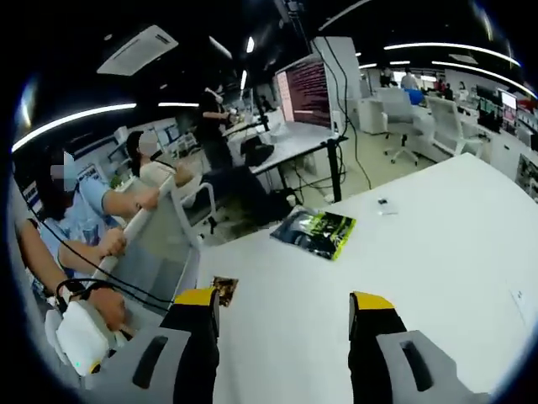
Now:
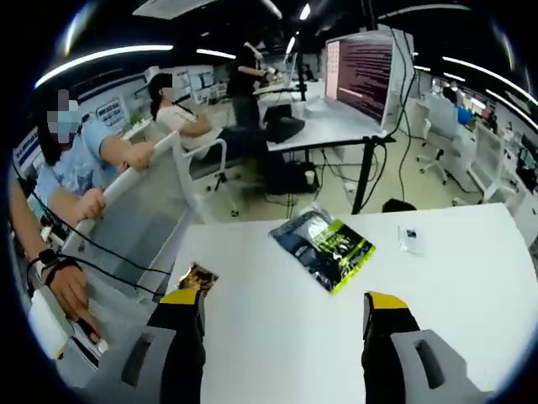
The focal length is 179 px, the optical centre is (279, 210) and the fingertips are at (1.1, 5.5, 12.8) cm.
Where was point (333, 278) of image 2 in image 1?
[329, 249]
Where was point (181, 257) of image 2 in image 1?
[201, 276]
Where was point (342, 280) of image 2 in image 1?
[337, 249]
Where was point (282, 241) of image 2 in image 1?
[282, 238]
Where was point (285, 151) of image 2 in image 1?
[264, 173]
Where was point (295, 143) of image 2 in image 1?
[270, 162]
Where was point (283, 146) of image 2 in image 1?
[262, 167]
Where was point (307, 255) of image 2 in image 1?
[304, 240]
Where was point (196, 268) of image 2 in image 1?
[217, 280]
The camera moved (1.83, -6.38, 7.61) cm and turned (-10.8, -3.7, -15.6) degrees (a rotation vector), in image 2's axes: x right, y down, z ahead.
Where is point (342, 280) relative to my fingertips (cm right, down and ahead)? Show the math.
In image 1: (337, 249)
Lens distortion: too large to triangulate
Depth ≈ 24.3 cm
Right of the camera ≈ 9.5 cm
Down from the camera ≈ 10.6 cm
Offset = (right, down, depth) - fingertips = (9.5, 10.6, 24.3) - (1.1, 5.5, 12.8) = (8.4, 5.1, 11.5) cm
Between the fingers? no
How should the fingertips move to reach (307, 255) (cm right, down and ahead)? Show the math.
In image 1: (304, 240)
Lens distortion: small
Corrected for the turn = (304, 240) rotated by (10.8, 3.7, 15.6) degrees = (311, 214)
Disparity in y = 214 - 255 = -41 px
Pixels from centre = 214 - 210 = 4 px
Depth = (focal length * move down - pixels from centre * move ahead) / disparity = (179 * (-6.38) - 4 * 7.61) / (-41) = (-1142.02 - 30.44) / (-41) = -1172.46 / (-41) = 28.6 cm
Right of the camera ≈ 4.6 cm
Down from the camera ≈ 7.4 cm
Offset = (right, down, depth) - fingertips = (4.6, 7.4, 28.6) - (1.1, 5.5, 12.8) = (3.5, 1.9, 15.8) cm
Between the fingers? no
